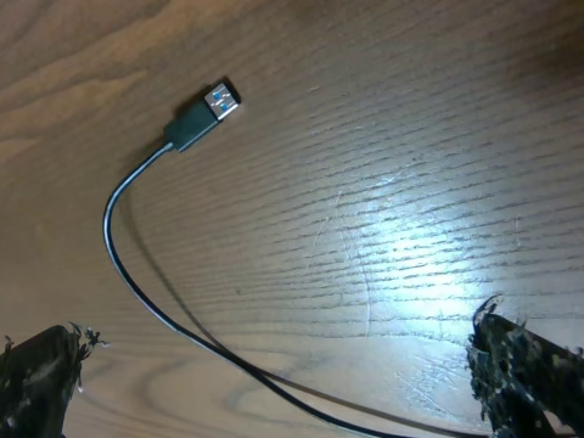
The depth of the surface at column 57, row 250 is 28 cm.
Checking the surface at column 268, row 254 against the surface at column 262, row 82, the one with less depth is the surface at column 262, row 82.
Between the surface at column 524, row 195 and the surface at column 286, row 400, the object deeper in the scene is the surface at column 286, row 400.
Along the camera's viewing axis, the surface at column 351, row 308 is 21 cm out.
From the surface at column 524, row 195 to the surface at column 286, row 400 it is 19 cm.
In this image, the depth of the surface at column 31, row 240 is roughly 29 cm.
